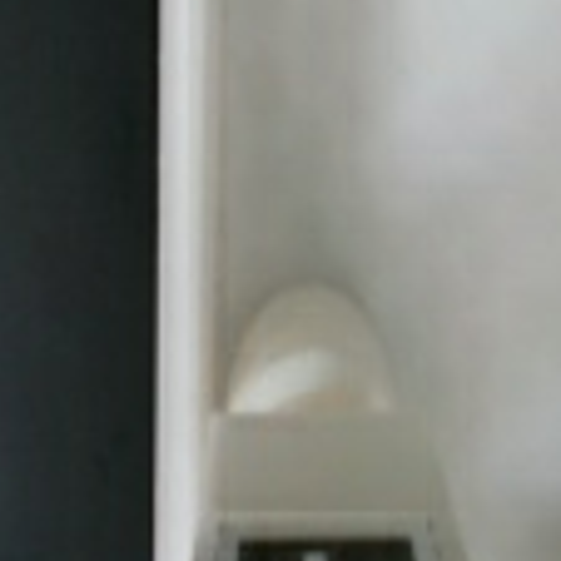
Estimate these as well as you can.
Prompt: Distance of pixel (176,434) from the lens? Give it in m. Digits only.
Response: 0.138

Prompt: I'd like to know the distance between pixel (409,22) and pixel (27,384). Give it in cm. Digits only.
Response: 8.4

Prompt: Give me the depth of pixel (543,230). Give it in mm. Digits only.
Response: 146

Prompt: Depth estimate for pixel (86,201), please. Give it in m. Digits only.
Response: 0.152

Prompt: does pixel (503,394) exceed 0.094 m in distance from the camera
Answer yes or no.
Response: yes

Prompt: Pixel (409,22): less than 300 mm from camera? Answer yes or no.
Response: yes

